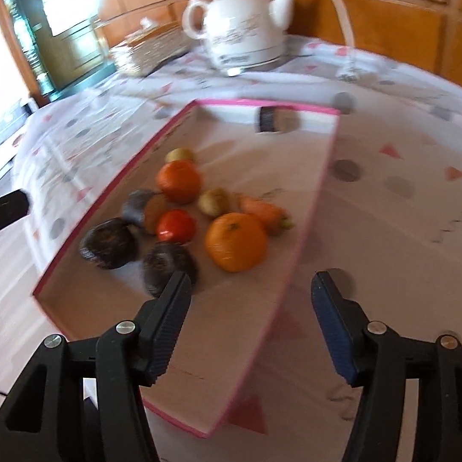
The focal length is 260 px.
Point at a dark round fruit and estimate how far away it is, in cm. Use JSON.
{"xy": [110, 246], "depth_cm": 18.5}
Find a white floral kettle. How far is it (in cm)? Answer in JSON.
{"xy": [243, 33], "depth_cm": 37.1}
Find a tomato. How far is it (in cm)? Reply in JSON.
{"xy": [176, 227], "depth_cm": 19.3}
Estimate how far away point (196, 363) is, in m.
0.15
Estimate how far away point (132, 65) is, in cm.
52.1
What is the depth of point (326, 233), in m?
0.20
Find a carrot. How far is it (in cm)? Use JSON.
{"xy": [273, 217], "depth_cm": 19.0}
